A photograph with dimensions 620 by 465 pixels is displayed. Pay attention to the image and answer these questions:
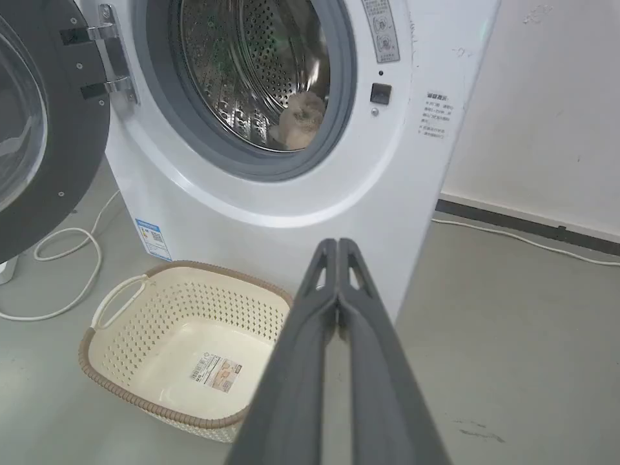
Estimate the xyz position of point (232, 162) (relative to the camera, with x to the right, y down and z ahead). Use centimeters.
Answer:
(-12.9, -11.7, 53.4)

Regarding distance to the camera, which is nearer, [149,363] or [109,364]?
[109,364]

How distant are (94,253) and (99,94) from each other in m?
0.51

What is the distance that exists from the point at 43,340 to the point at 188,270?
344 millimetres

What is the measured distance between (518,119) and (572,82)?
13.1cm

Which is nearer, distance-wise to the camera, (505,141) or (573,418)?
(573,418)

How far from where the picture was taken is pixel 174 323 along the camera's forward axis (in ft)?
2.16

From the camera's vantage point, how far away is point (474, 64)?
29.5 centimetres

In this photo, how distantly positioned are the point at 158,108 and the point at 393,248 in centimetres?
44.1

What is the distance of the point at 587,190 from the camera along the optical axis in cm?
78.5

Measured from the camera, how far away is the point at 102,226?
0.94 metres

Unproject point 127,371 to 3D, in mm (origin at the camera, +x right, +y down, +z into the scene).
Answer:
(-318, 243, 565)

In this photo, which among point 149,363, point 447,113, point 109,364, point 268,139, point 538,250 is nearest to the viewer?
point 447,113

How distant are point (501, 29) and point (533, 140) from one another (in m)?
0.29

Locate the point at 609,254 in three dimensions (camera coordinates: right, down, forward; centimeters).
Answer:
(86.9, 6.5, 83.9)

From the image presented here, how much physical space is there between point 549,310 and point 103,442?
0.94m

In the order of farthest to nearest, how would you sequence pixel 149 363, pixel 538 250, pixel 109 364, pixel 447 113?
pixel 538 250 → pixel 149 363 → pixel 109 364 → pixel 447 113

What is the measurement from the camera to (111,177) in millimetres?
1133

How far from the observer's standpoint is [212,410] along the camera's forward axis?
545 millimetres

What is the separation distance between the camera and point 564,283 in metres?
0.77

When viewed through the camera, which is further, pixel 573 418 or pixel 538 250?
pixel 538 250

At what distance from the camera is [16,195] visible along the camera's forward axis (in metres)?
0.39

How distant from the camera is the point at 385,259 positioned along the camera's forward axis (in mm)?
491
